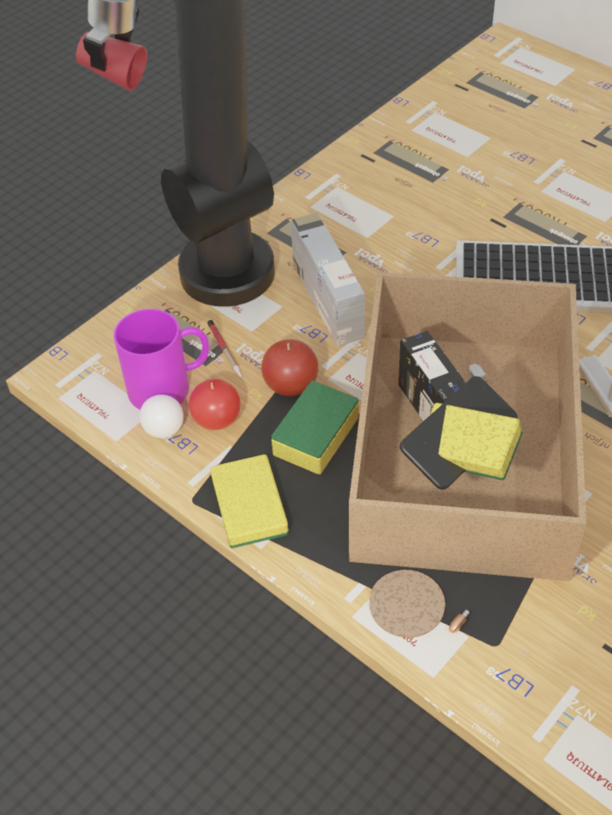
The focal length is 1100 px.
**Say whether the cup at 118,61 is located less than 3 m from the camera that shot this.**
yep

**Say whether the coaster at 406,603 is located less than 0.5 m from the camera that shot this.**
nope

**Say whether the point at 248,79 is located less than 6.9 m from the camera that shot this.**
yep

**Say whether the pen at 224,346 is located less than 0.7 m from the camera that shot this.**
nope

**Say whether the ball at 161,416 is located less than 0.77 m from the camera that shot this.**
nope

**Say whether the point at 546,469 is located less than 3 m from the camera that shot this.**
yep

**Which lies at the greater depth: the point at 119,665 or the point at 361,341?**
the point at 119,665

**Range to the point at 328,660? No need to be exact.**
2.2 m

